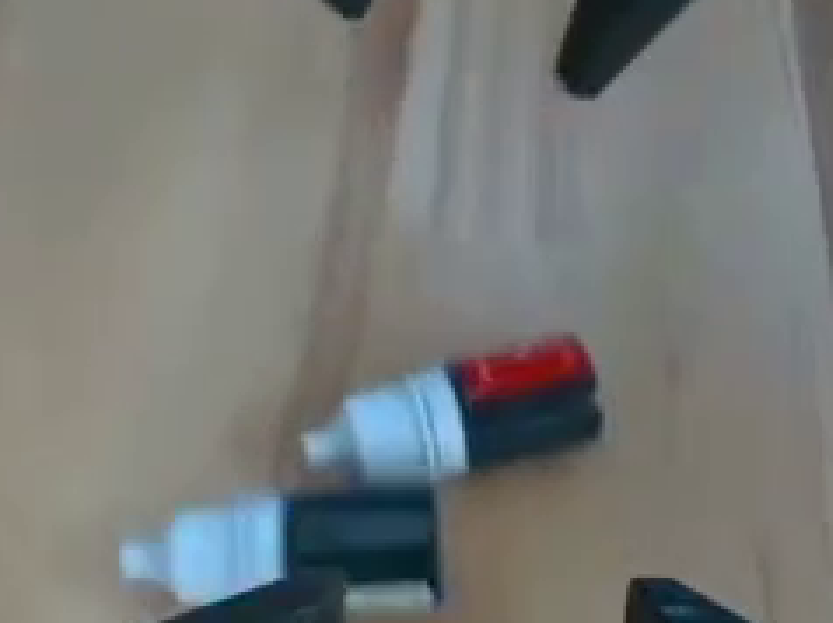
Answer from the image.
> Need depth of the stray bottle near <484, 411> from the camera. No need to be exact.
18 cm
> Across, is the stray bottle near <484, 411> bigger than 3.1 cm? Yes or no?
no
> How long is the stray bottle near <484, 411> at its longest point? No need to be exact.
5 cm
